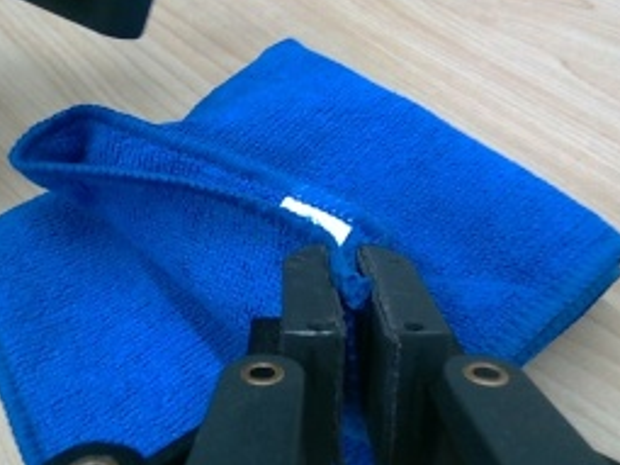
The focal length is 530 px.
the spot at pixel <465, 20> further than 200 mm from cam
Yes
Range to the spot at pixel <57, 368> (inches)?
Around 5.0 in
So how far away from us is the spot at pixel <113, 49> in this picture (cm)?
Around 26.9 cm
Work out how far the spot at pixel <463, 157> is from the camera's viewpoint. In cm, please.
Around 15.6 cm
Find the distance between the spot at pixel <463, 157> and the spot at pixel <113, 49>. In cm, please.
Around 19.7 cm
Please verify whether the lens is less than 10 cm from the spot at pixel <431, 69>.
No
